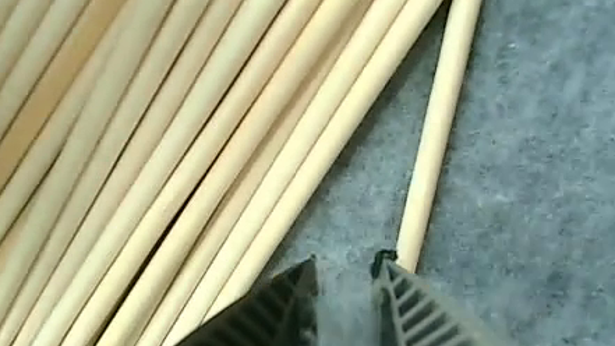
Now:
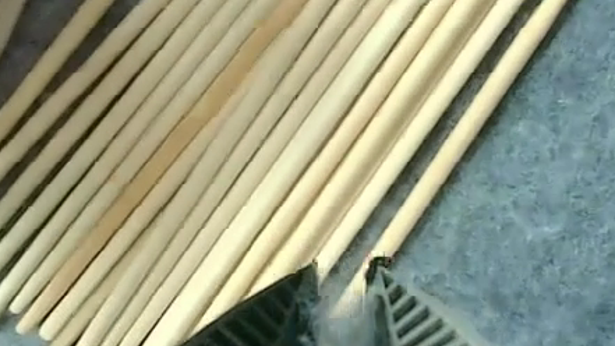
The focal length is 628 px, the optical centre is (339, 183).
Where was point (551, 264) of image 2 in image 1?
[500, 232]
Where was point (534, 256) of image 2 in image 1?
[480, 223]
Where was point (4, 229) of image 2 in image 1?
out of view
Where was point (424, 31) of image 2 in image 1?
out of view
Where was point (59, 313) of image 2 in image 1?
out of view
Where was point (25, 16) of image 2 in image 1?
out of view
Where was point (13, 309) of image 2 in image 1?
out of view
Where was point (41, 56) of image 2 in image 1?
out of view
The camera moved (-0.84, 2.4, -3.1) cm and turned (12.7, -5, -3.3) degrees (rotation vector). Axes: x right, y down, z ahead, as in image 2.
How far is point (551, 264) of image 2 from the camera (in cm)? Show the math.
Same point in image 1: (500, 232)
Lens distortion: small
With the camera's turn undone = (500, 232) rotated by (-12.7, 5, 3.3) degrees = (561, 392)
Parallax in y = 392 - 264 = 128 px
Pixels from centre = 392 - 183 = 209 px
Depth = (focal length · move down - pixels from centre · move ahead) / parallax = (628 · 2.4 - 209 · (-3.1)) / 128 = (1507.2 - (-647.9)) / 128 = 2155.1 / 128 = 16.8 cm
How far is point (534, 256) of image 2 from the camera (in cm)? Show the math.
Same point in image 1: (480, 223)
Lens distortion: small
With the camera's turn undone = (480, 223) rotated by (-12.7, 5, 3.3) degrees = (539, 380)
Parallax in y = 380 - 256 = 124 px
Pixels from centre = 380 - 183 = 197 px
Depth = (focal length · move down - pixels from centre · move ahead) / parallax = (628 · 2.4 - 197 · (-3.1)) / 124 = (1507.2 - (-610.7)) / 124 = 2117.9 / 124 = 17.1 cm
